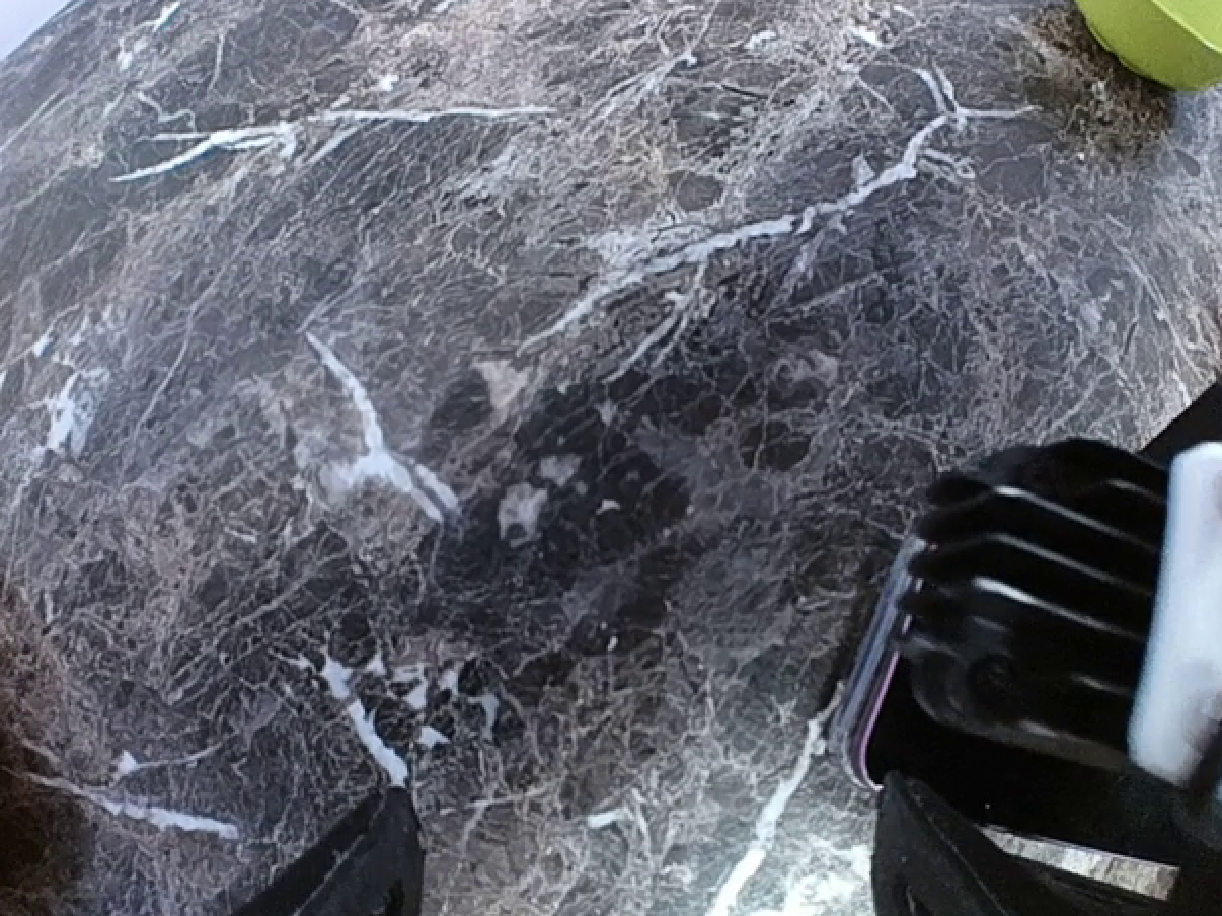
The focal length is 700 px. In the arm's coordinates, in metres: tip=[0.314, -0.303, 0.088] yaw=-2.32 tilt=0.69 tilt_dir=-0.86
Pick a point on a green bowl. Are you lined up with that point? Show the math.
Green bowl: at (1166, 15)
Going straight down, the gripper lands at: (620, 752)
Offset right in the image ≈ 0.229 m
Offset up in the image ≈ 0.254 m
Image right, in the arm's axes = (cos(yaw), sin(yaw)) = (cos(-2.32), sin(-2.32)) = (-0.681, -0.732)
Image up, in the arm's axes = (-sin(yaw), cos(yaw)) = (0.732, -0.681)
Move = offset right × image right + offset up × image up = 0.229 × (-0.681, -0.732) + 0.254 × (0.732, -0.681) = (0.030, -0.341) m
Goal = tip + move = (0.314, -0.303) + (0.030, -0.341) = (0.344, -0.644) m
Length of the move = √(0.030² + (-0.341)²) = 0.342 m
Lined up (within 0.02 m)? 0.342 ≥ 0.02, so no
